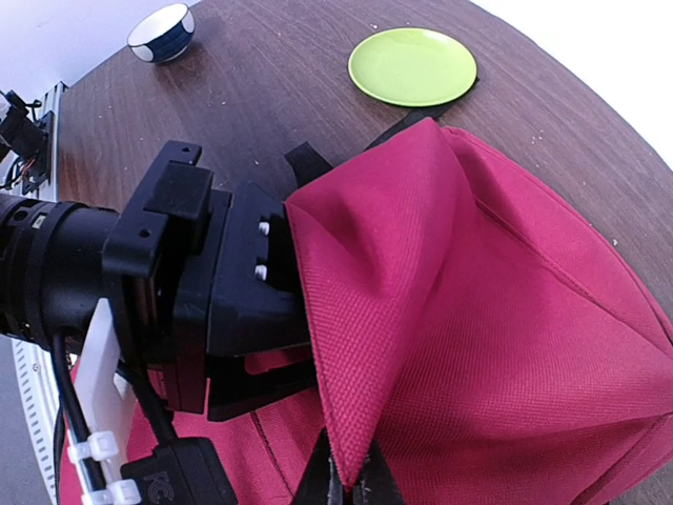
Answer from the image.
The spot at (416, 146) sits 18.0 cm from the camera.
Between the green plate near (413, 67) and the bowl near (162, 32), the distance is 37.5 cm.
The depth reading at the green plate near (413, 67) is 38.6 cm.
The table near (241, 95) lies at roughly 41.5 cm from the camera.
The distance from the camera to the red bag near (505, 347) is 15.6 cm.
